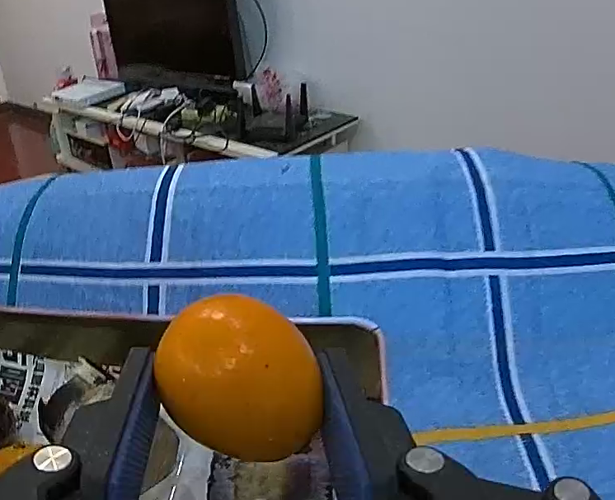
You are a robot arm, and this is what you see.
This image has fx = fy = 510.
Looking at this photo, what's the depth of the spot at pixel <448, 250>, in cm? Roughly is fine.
Maybe 23 centimeters.
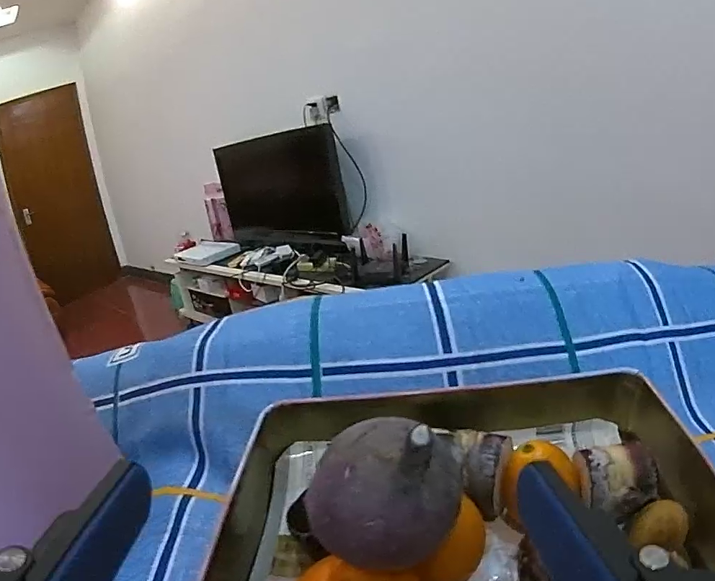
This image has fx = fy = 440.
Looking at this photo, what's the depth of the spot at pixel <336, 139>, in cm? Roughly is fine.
Maybe 172 centimeters.
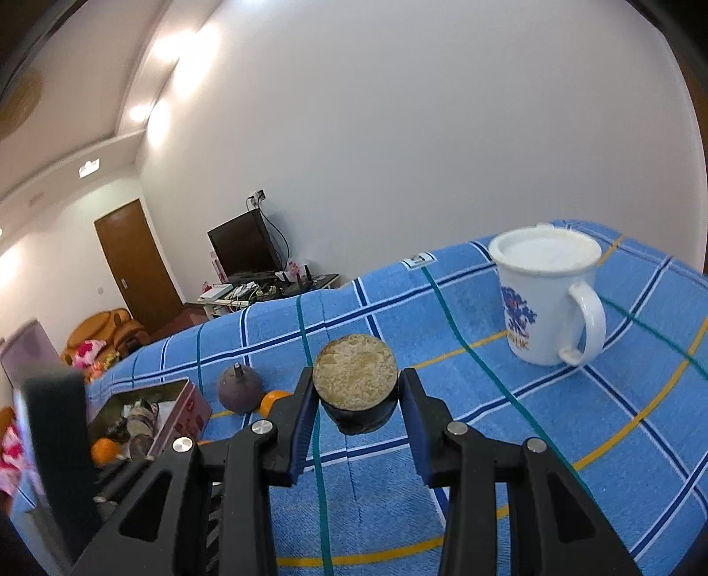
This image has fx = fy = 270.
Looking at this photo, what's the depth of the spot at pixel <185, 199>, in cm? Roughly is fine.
Maybe 228 centimeters.
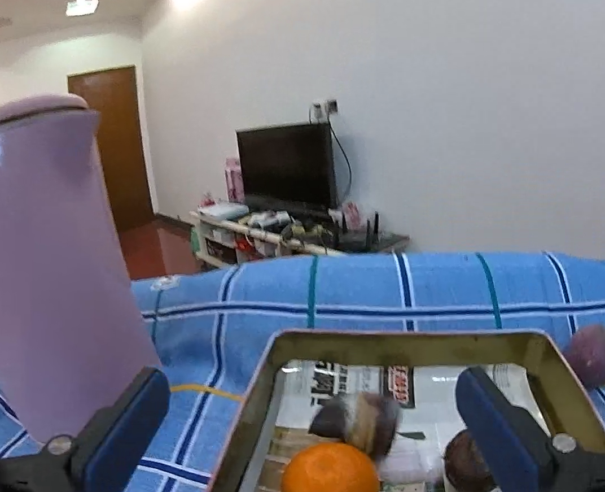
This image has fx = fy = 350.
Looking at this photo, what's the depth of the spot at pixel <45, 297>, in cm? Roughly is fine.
Maybe 15 centimeters.
